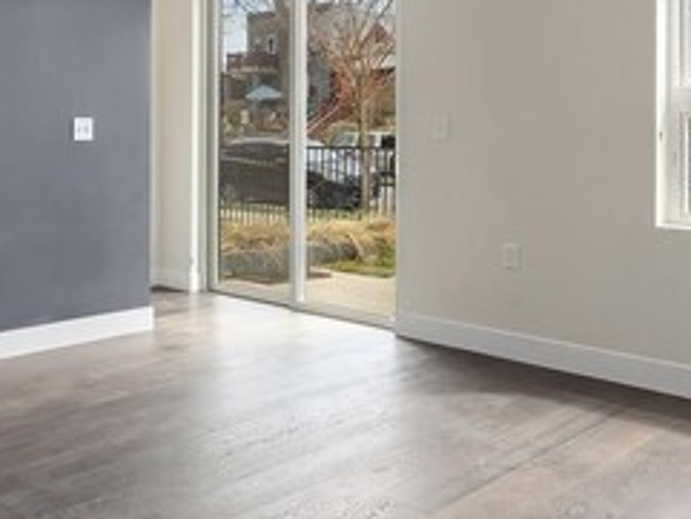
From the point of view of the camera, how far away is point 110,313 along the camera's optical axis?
4.77 m

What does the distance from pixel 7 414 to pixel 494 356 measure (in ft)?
7.82

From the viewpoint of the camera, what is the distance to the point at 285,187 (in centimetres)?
572

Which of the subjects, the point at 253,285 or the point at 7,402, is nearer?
the point at 7,402

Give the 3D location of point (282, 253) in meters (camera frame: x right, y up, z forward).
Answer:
(-0.44, 0.05, 5.82)

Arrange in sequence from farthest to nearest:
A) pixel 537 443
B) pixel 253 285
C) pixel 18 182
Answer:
1. pixel 253 285
2. pixel 18 182
3. pixel 537 443

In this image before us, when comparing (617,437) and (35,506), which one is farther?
(617,437)

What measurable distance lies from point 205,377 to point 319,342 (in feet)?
2.90

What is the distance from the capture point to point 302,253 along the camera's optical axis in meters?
5.66

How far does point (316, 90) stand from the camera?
18.0ft

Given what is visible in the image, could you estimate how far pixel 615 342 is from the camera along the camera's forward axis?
4248mm

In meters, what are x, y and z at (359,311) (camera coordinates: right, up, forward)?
(0.06, -0.29, 5.37)

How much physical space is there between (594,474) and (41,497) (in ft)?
5.87

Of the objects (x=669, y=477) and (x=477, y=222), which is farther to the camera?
(x=477, y=222)

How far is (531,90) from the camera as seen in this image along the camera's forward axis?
436 cm

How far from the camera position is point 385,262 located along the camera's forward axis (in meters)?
5.44

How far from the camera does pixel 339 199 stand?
550cm

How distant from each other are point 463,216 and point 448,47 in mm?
894

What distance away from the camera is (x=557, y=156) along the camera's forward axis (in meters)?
4.33

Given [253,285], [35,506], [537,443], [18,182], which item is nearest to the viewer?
[35,506]

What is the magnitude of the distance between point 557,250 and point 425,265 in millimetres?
776

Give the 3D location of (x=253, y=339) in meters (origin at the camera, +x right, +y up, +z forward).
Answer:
(-0.51, -0.42, 4.80)

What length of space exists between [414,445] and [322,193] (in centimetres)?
253
